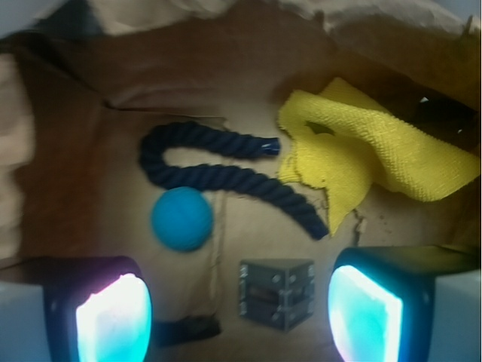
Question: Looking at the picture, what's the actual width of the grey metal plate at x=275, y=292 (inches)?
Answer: Approximately 2.6 inches.

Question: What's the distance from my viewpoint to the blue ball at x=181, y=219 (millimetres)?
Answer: Approximately 190 millimetres.

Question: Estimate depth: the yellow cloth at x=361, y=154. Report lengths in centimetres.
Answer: Approximately 20.4 centimetres.

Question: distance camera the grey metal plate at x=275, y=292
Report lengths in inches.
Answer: Approximately 7.7 inches.

